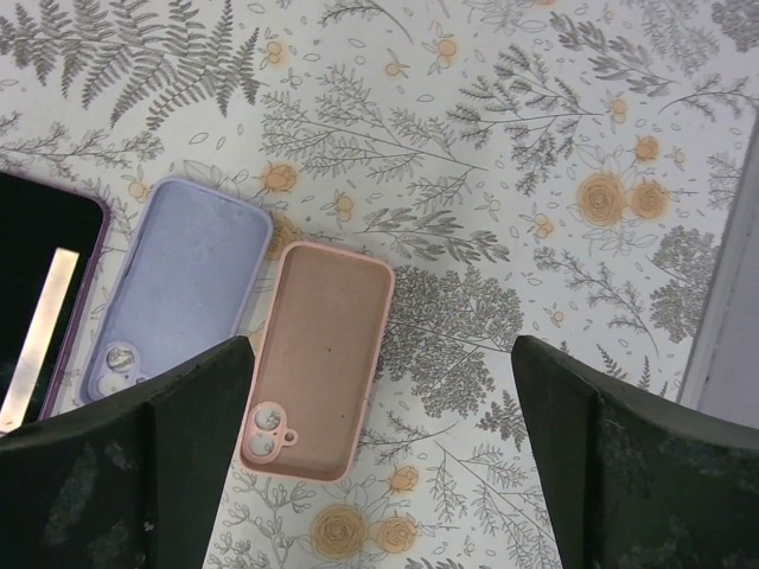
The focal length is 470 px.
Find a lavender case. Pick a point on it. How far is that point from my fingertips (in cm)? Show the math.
Where the fingertips would meet: at (378, 350), depth ≈ 14.9 cm
Lavender case: at (202, 240), depth ≈ 29.0 cm
Ahead = object depth − fingertip depth = 29.0 − 14.9 = 14.1 cm
Right of the fingertips ≈ -11.2 cm
Down from the fingertips ≈ -5.0 cm
Total distance = √(ahead² + right² + down²) = √(14.1² + (-11.2)² + (-5.0)²) = 18.7 cm
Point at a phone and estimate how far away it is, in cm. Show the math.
Position in the image: (51, 228)
Opposite edges: (54, 189), (54, 404)
Apparent span = 404 − 189 = 215 px
Real span ≈ 12.9 cm
Distance from the camera = focal length × real span / apparent span = 470 × 12.9 / 215 = 28.2 cm
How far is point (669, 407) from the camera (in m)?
0.088
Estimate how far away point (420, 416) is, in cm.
32.4
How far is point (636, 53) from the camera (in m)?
0.347
